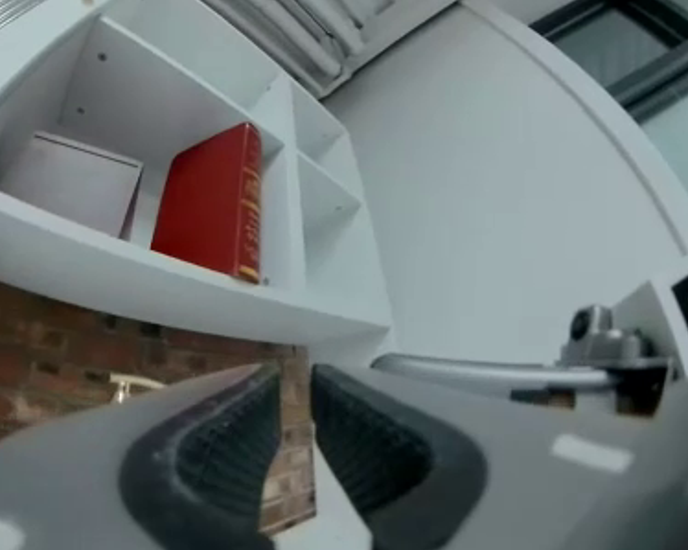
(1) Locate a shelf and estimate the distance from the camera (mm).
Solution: (155, 280), 247 mm
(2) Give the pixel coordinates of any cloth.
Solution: I can't find the cloth in this picture.
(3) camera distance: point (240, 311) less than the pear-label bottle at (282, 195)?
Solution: I can't spot any pear-label bottle.
